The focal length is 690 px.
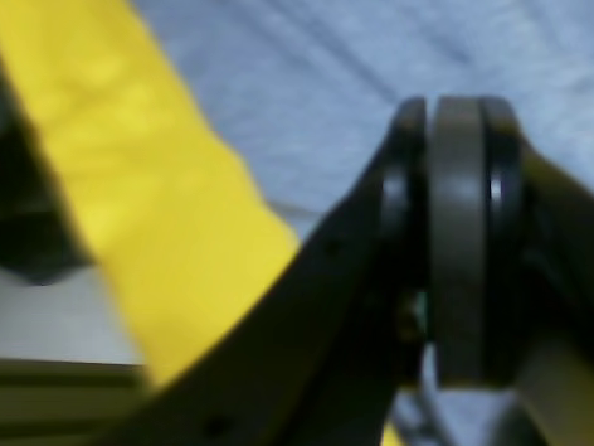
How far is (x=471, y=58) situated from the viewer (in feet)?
0.846

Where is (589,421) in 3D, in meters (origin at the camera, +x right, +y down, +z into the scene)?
(0.033, 0.023, 0.075)

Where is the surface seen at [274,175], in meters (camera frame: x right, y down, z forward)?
(-0.007, -0.020, 0.293)

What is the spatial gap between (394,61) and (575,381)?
216mm

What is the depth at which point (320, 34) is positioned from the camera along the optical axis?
0.981ft

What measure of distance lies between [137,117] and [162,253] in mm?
69

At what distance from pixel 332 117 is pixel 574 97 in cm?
10.0

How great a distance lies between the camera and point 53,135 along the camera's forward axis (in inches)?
14.42

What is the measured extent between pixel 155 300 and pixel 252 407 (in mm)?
251

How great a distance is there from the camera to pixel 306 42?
0.988 feet

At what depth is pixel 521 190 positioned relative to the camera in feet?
0.302

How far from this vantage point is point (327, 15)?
29.9 centimetres

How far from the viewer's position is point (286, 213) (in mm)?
286

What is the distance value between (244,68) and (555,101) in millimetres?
143

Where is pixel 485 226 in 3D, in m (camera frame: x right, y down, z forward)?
(0.026, 0.001, 0.092)

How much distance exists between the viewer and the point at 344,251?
8.6cm

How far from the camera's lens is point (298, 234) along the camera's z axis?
0.920 feet
